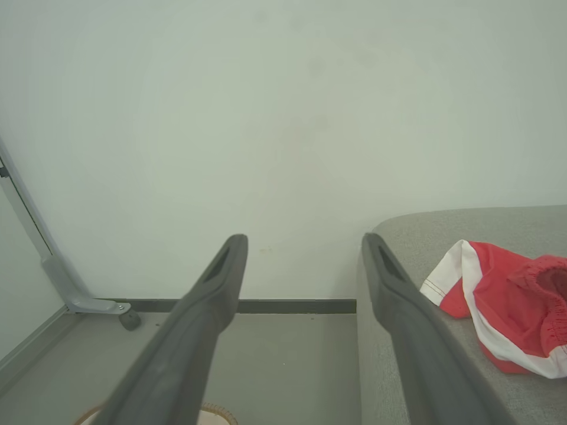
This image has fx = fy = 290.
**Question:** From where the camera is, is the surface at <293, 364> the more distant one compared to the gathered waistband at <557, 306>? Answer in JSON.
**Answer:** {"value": true}

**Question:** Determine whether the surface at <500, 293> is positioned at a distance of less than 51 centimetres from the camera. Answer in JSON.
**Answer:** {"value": true}

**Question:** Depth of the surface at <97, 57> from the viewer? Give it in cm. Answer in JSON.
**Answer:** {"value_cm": 62.0}

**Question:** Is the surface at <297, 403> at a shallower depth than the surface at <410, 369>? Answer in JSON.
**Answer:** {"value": false}

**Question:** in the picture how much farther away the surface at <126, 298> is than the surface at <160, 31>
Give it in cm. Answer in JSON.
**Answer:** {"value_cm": 33.7}

